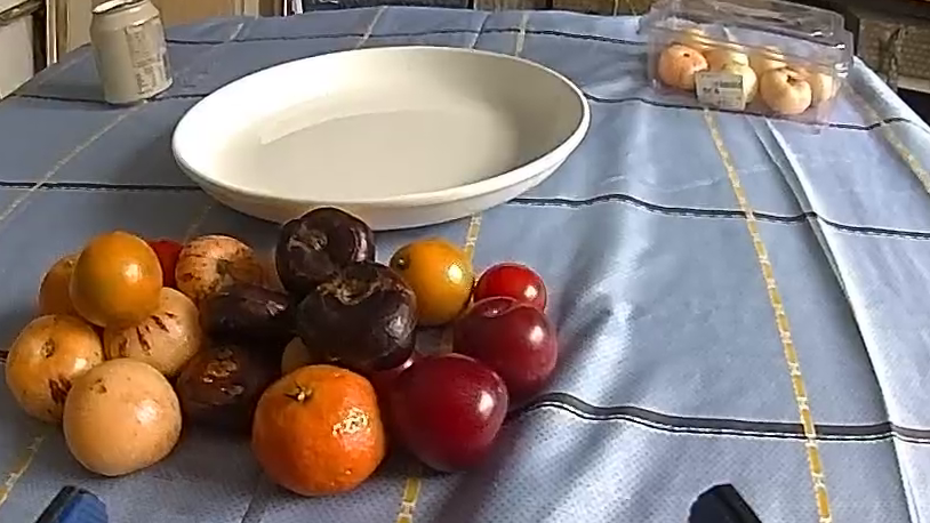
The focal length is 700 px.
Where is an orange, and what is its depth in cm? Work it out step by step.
Position in the image: (321, 440)
Endpoints: (253, 440), (381, 419)
Size in pixels = √((381 - 253)² + (440 - 419)²) = 130 px
Physical size ≈ 4.4 cm
Depth = focal length × physical size / size in pixels = 700 × 4.4 / 130 = 23.7 cm
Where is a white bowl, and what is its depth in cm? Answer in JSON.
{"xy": [403, 135], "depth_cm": 46.1}
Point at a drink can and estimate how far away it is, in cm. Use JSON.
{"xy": [123, 27], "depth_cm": 53.5}
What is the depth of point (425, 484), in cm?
24.2
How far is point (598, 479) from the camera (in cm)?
23.3
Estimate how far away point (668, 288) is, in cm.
32.0
